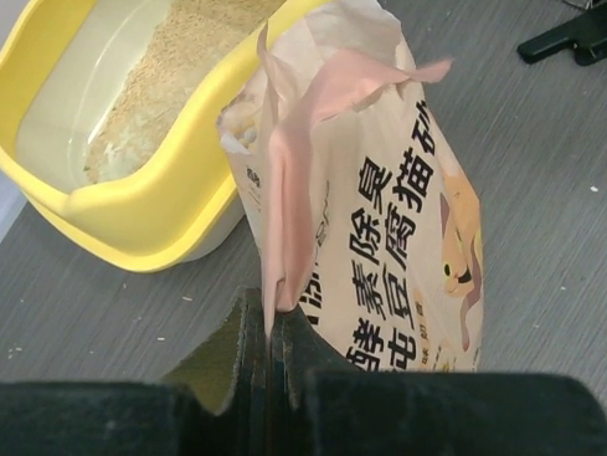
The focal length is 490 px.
### Not the pixel distance, the real one: how far is point (91, 306) from point (94, 57)?
Somewhere around 27.0 cm.

### From where this photo was taken, how far away is point (82, 313)?
Depth: 49.8 cm.

### Where along the depth axis is point (381, 401), counting from the camera?
Roughly 3.3 cm from the viewpoint.

### How far is point (381, 401) located from point (13, 239)?
The distance is about 63.2 cm.

### For my depth test, please say which of point (91, 306) and point (292, 277) is the farther object.
I think point (91, 306).

### Compute the depth of point (276, 273) in camera coordinates.
That's 12.5 cm.

### If I'm looking through this camera, how far away is point (13, 239)?
The camera is 55.9 cm from point (13, 239).

